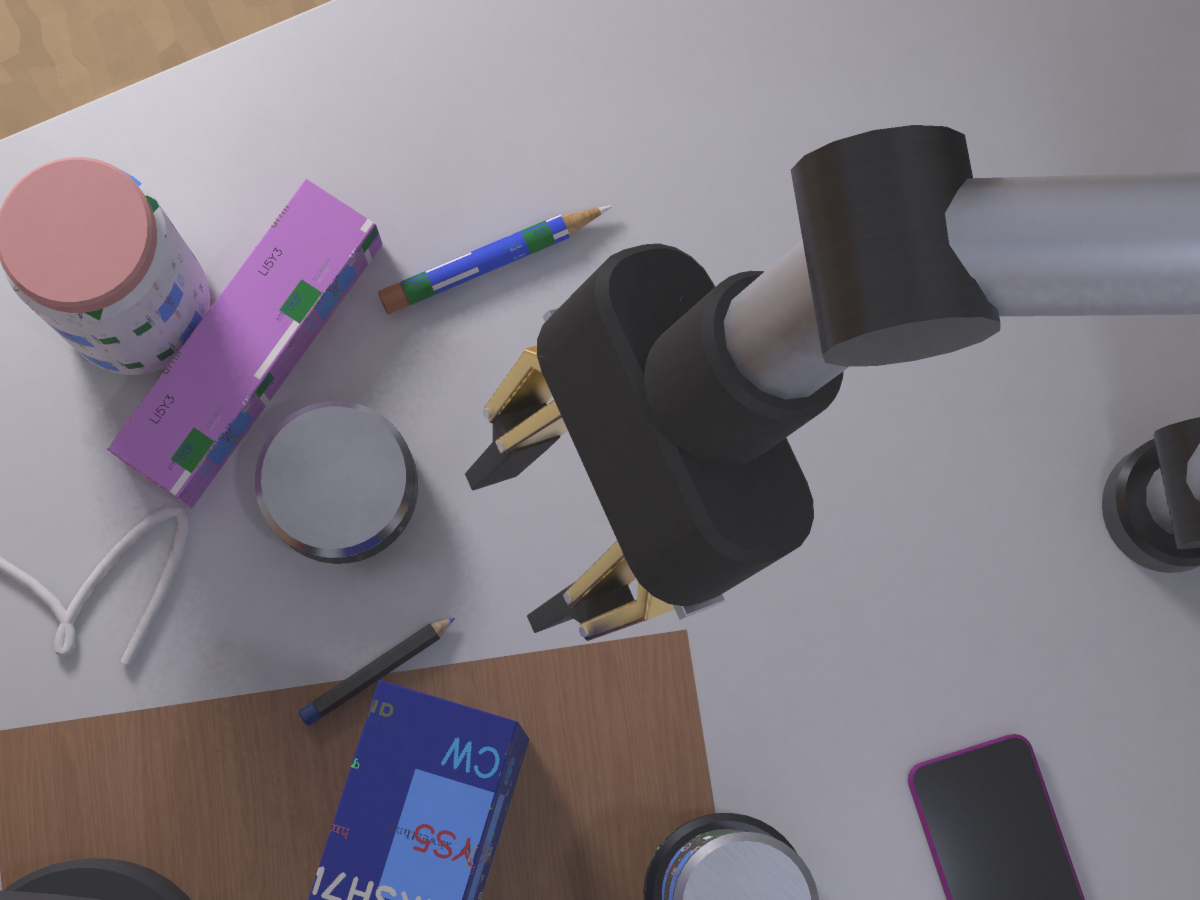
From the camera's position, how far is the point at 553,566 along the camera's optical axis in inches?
40.75

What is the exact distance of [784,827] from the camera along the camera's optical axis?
3.315 ft

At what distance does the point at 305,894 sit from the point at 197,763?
0.297 feet

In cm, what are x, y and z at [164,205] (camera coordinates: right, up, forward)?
(-24.6, 13.8, 107.0)

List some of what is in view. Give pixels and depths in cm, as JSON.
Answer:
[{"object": "box", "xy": [247, 343], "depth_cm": 101.6}, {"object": "can", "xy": [336, 482], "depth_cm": 100.7}]

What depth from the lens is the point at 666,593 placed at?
0.700 meters

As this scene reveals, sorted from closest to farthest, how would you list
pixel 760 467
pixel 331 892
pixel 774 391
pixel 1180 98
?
pixel 774 391 → pixel 760 467 → pixel 331 892 → pixel 1180 98

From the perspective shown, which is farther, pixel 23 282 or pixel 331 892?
pixel 23 282

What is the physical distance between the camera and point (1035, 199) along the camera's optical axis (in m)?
0.556

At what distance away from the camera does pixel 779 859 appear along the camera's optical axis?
853 millimetres

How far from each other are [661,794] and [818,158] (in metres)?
0.520

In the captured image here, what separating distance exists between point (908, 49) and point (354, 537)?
42.4 centimetres

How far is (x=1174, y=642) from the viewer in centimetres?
103.1

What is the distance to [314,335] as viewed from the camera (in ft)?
3.450

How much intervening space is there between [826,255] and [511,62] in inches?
22.01

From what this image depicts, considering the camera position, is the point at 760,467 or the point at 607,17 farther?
the point at 607,17

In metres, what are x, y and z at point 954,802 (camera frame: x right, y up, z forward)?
(0.188, -0.187, 1.006)

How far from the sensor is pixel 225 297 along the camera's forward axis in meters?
1.021
